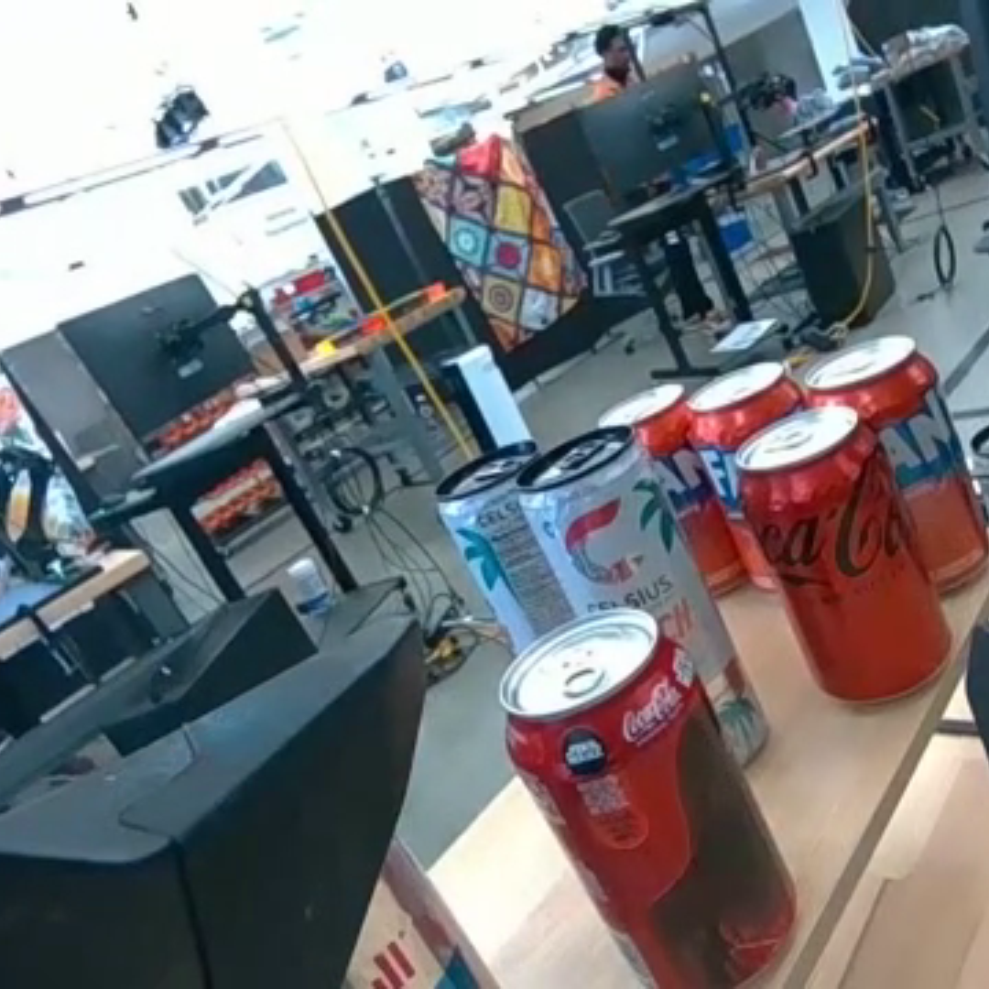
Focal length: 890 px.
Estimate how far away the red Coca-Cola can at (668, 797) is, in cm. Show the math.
Physical size ~ 5.8 cm
Edges: (566, 846), (735, 766)
Size in pixels = sqrt((735 - 566)**2 + (846 - 766)**2) = 187 px
Depth = focal length * physical size / size in pixels = 890 * 5.8 / 187 = 27.6 cm
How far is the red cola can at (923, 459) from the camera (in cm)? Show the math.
Physical size ~ 12.4 cm
Edges: (847, 351), (987, 551)
Size in pixels = sqrt((987 - 847)**2 + (551 - 351)**2) = 244 px
Depth = focal length * physical size / size in pixels = 890 * 12.4 / 244 = 45.2 cm
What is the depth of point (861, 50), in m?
5.27
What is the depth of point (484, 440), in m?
2.75
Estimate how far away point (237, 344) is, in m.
3.28
